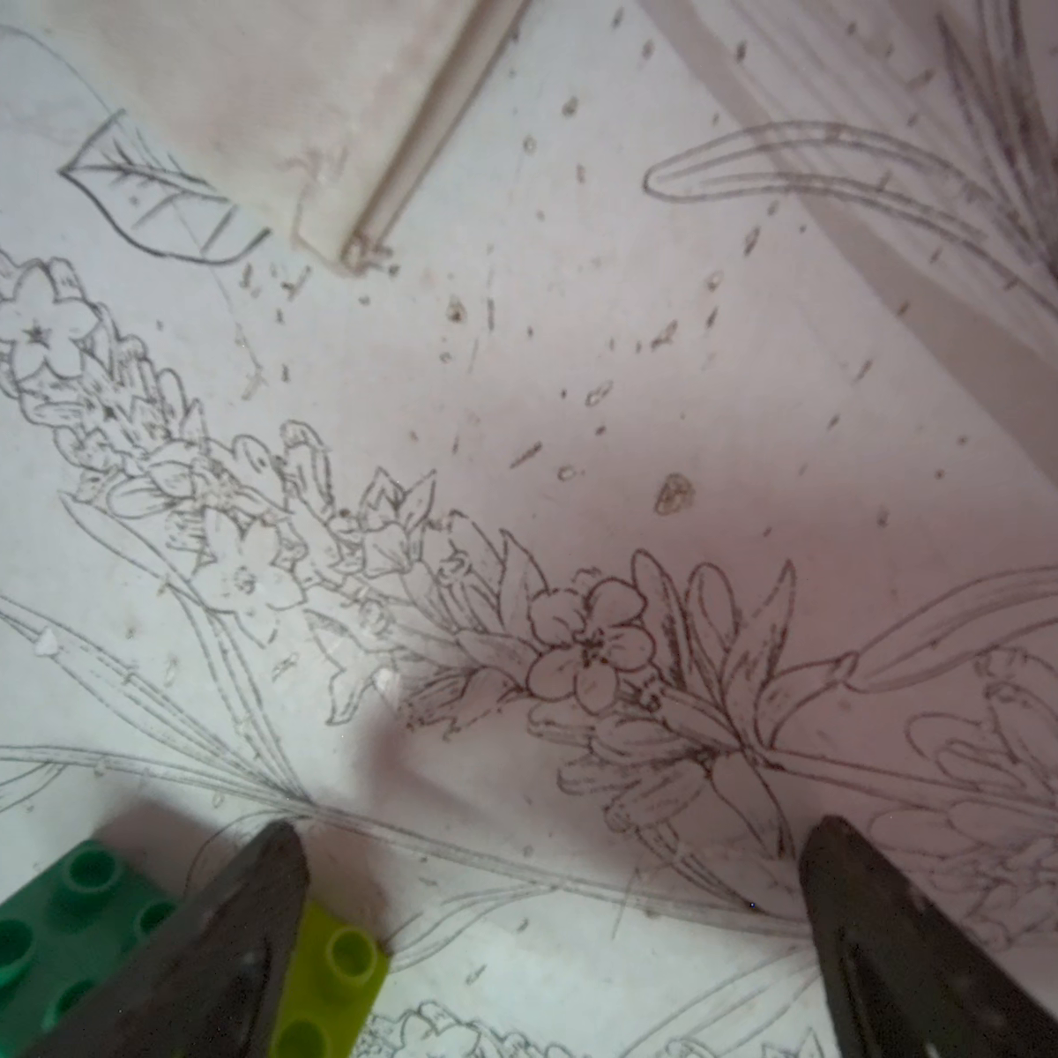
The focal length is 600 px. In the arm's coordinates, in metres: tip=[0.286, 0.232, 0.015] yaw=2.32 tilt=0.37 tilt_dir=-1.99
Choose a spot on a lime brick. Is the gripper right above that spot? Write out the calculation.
Lime brick: pixel (333, 972)
Going straight down, the gripper lands at: (562, 824)
Offset right in the picture ≈ -0.040 m
Offset up in the picture ≈ -0.027 m
Picture right, in the arm's axes = (cos(yaw), sin(yaw)) = (cos(2.32), sin(2.32)) = (-0.681, 0.732)
Picture up, in the arm's axes = (-sin(yaw), cos(yaw)) = (-0.732, -0.681)
Move = offset right × picture right + offset up × picture up = -0.040 × (-0.681, 0.732) + (-0.027) × (-0.732, -0.681) = (0.047, -0.011) m
Goal = tip + move = (0.286, 0.232) + (0.047, -0.011) = (0.333, 0.221) m
Distance to move = √(0.047² + (-0.011)²) = 0.048 m
Lined up (within 0.02 m)? 0.048 ≥ 0.02, so no
